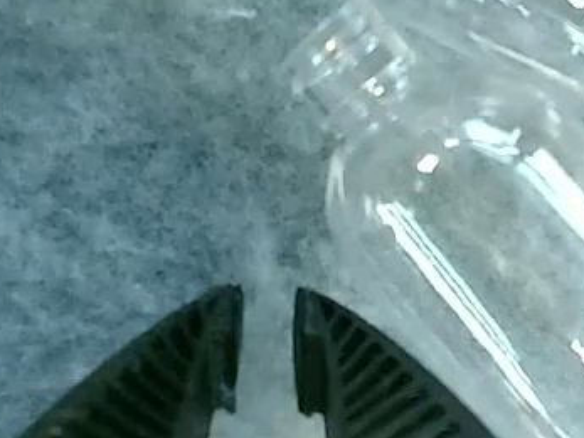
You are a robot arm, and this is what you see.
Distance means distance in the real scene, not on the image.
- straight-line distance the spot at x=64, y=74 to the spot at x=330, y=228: 5 centimeters.
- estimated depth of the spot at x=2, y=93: 13 centimeters.
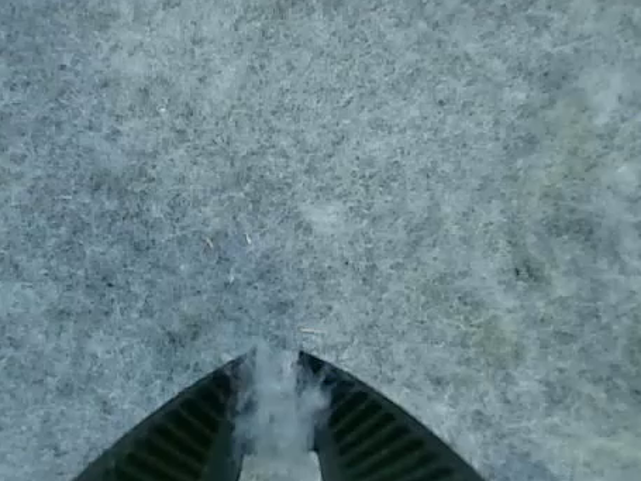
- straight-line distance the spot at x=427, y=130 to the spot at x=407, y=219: 2 centimeters.
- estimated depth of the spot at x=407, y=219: 15 centimeters.
